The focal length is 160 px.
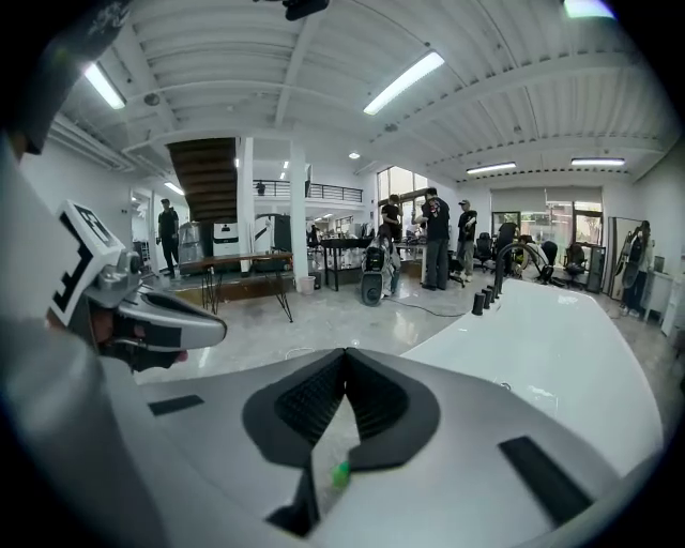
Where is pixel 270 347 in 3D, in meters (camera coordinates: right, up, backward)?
(-0.623, -0.661, -1.249)

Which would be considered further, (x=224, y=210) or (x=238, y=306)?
(x=224, y=210)

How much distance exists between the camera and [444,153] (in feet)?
9.63

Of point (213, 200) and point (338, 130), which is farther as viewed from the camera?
point (213, 200)

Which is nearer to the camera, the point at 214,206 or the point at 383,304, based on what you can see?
the point at 383,304

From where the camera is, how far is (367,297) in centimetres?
216.5

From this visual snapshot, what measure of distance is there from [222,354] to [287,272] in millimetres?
1935

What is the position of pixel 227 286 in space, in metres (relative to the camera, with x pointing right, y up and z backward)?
(-1.792, -0.247, -2.203)

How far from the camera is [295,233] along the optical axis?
2.58 metres

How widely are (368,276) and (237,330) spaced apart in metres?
1.70

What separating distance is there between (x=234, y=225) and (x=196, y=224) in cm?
92.2

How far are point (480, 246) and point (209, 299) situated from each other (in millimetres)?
6755

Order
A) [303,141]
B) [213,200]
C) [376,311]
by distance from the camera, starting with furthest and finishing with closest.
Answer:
[213,200] → [303,141] → [376,311]

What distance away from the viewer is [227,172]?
107.23 inches

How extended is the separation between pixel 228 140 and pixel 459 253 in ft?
16.62

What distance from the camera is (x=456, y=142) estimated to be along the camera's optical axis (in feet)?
7.95

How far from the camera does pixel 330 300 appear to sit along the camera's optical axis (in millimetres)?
2354

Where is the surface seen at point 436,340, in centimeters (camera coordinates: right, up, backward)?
(29.2, -22.1, -44.4)

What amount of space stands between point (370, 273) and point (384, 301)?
1.548ft

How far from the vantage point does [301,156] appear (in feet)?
7.93

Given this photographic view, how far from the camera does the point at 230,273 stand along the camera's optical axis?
9.244 feet

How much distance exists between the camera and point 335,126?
237.8 cm

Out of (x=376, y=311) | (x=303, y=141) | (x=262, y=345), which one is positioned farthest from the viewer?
(x=303, y=141)
